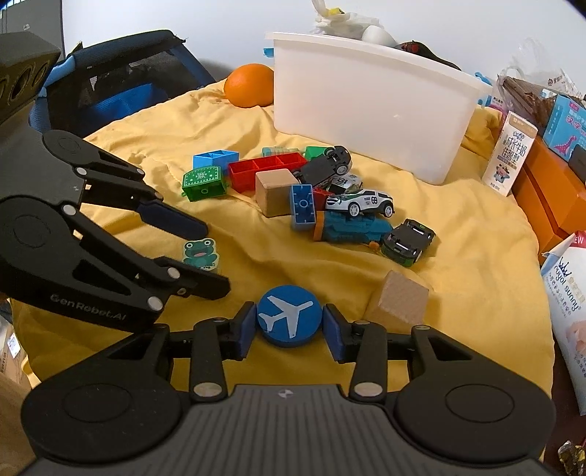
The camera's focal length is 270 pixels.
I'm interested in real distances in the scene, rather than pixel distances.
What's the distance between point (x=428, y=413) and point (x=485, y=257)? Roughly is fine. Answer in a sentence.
The real-world distance between point (x=428, y=413) and point (x=485, y=257) is approximately 22 centimeters.

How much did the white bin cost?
Can't tell from the photo.

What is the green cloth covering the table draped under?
The cloth is yellow, not green; toys and a white bin sit on it.

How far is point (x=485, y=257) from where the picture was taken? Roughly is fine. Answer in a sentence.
Seen from the camera, point (x=485, y=257) lies at a depth of 20 centimeters.

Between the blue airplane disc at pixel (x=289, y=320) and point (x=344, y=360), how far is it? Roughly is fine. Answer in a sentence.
As the crow flies, point (x=344, y=360) to the blue airplane disc at pixel (x=289, y=320) is 5 centimeters.

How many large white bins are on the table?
One.

